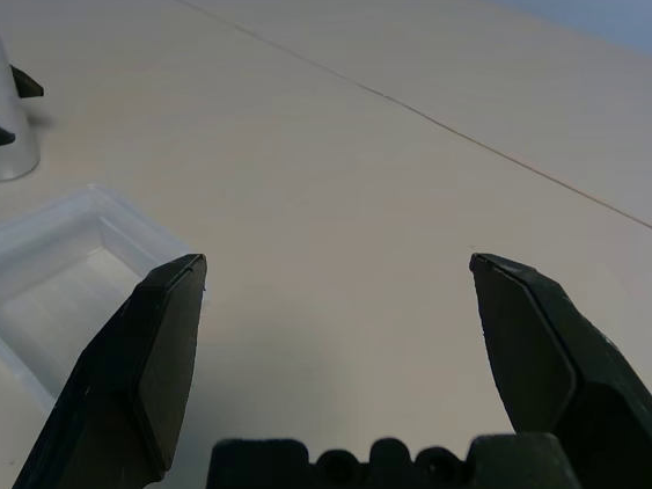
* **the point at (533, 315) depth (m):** 0.094
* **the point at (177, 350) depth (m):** 0.099
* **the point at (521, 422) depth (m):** 0.096
